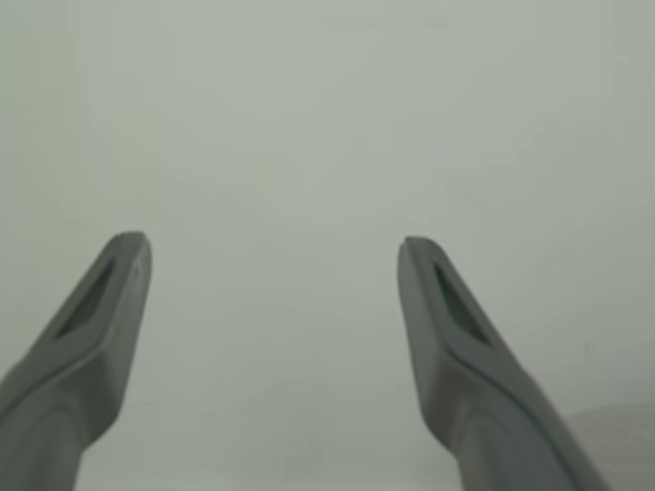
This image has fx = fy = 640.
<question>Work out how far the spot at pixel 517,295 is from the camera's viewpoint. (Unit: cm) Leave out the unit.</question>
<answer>67.2</answer>
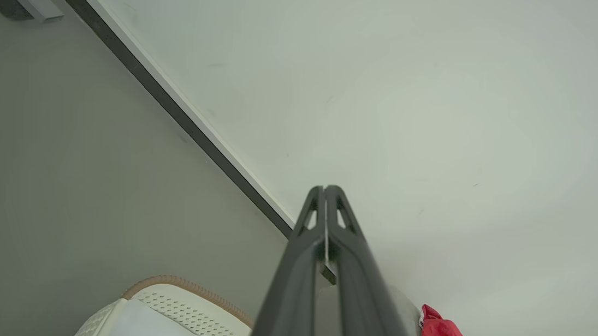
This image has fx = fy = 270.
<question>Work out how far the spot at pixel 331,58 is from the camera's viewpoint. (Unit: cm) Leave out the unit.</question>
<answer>57.2</answer>
